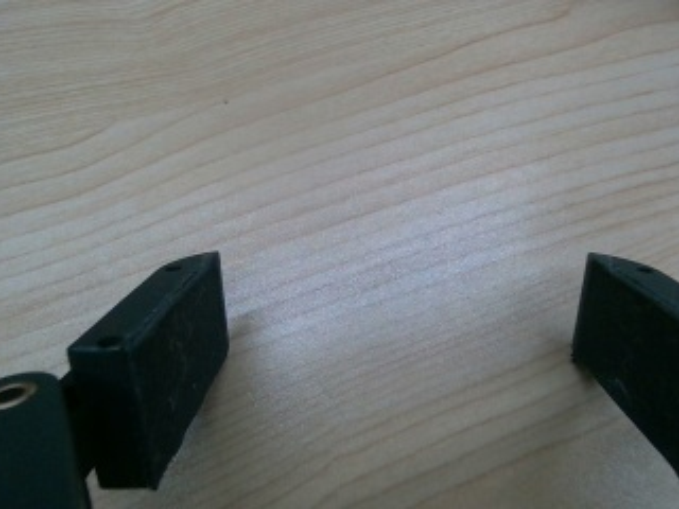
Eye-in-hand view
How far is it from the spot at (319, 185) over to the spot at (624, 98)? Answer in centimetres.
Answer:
9.8 cm
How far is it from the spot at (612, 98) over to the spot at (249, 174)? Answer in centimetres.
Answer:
11.1 cm
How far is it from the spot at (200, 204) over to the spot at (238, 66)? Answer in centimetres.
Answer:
5.3 cm
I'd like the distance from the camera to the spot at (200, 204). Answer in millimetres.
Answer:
122 mm
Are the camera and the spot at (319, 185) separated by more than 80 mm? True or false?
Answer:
true
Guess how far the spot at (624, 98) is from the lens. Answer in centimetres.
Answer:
13.6 cm
